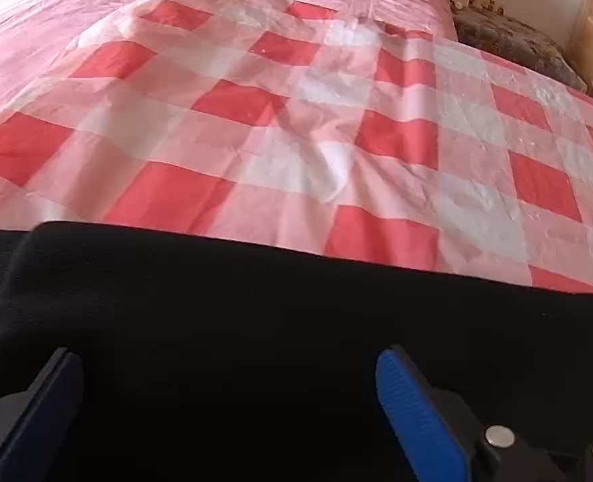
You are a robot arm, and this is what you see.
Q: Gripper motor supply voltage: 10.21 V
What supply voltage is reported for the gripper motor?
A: 10.21 V
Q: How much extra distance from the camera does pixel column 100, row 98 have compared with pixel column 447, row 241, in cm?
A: about 3.9 centimetres
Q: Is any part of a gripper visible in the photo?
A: Yes, parts of a gripper are visible along the lower edge.
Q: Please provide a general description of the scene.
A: A piece of black fabric lies across the foreground, in front of a wrinkled sheet with a red and white checked pattern. Gripper fingers with blue surfaces extend into view from the bottom edge. Some pink material and a patterned brownish item can be seen in the background.
